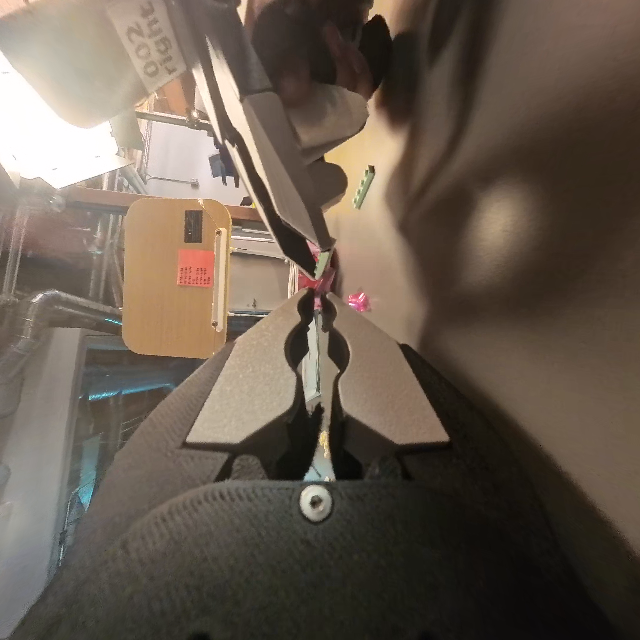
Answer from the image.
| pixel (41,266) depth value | 9.5 ft |
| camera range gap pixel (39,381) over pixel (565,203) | 7.7 ft |
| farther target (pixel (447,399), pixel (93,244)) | pixel (93,244) |
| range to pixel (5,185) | 7.3 ft |
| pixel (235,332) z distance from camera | 14.5 ft |
